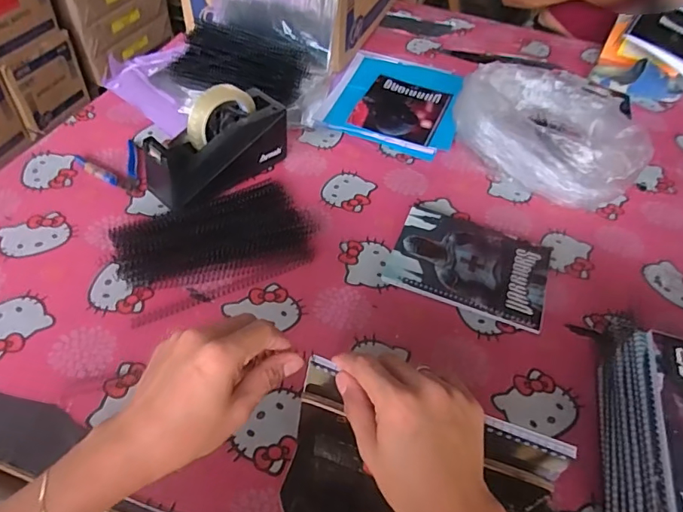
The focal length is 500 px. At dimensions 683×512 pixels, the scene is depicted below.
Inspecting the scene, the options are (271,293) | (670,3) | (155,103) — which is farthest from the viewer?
(670,3)

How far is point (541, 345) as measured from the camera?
0.59m

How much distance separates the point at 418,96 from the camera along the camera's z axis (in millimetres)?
943

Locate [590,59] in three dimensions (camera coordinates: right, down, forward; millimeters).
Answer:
(580, -458, 1156)

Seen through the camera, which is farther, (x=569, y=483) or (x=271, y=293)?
(x=271, y=293)

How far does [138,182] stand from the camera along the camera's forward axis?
72.2 centimetres

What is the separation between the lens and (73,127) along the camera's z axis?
32.12 inches

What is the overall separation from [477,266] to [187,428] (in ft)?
1.48

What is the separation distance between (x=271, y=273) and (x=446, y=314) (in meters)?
0.23

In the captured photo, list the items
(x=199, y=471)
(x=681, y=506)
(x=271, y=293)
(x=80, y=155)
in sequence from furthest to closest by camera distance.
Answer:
(x=80, y=155)
(x=271, y=293)
(x=199, y=471)
(x=681, y=506)

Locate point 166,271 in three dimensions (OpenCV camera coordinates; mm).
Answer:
(-218, 19, 613)

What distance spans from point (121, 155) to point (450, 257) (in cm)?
52.5

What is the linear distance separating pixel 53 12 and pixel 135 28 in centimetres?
53.1

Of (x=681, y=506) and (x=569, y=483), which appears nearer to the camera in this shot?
(x=681, y=506)

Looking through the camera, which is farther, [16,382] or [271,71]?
[271,71]

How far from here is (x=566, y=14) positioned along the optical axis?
125.5 cm

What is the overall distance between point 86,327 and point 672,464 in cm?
58.4

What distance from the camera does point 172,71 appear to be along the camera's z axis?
93.3cm

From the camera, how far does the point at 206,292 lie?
60.1 centimetres

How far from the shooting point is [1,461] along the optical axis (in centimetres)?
46.4

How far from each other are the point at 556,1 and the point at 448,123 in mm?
657

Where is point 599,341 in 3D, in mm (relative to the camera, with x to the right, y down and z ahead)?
(306, 102, 591)

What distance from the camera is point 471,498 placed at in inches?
12.05
